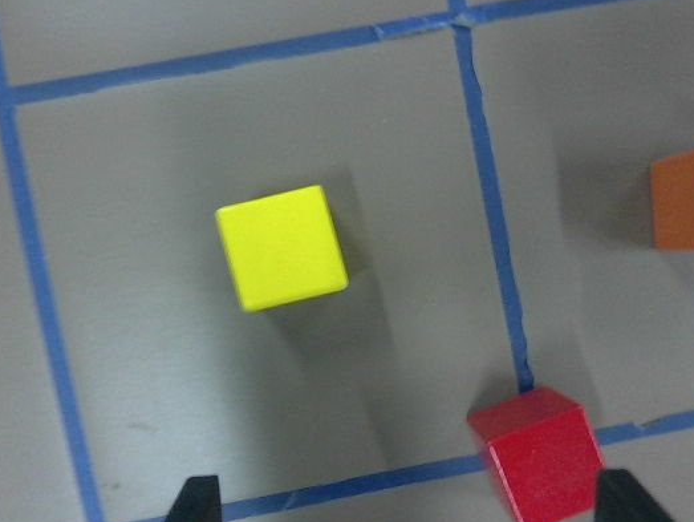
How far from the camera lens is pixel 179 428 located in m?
0.329

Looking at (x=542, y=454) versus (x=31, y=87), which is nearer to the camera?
(x=542, y=454)

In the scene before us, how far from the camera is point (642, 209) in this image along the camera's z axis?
332mm

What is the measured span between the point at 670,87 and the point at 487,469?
22.8 cm

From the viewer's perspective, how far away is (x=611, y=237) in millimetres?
332

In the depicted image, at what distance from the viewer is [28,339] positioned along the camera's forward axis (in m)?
0.327

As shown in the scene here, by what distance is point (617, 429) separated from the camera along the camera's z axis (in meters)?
0.336

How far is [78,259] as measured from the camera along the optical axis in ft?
1.071

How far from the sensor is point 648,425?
33.6 cm

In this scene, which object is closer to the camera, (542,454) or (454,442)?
(542,454)

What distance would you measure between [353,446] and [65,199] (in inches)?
7.93

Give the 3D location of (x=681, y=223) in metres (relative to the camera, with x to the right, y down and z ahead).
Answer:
(0.166, -0.018, 0.303)

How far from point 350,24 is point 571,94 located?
0.406 ft

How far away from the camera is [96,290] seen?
32.7 centimetres

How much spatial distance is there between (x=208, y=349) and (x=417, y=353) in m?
0.112

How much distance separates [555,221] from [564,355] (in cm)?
7.3

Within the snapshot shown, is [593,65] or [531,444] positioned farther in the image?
[593,65]

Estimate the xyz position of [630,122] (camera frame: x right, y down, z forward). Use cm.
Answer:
(15.3, -7.5, 33.1)

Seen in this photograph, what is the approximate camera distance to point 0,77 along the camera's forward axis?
324mm

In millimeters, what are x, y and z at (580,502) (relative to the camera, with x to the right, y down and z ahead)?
(110, 114, 288)

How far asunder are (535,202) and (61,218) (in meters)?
0.252
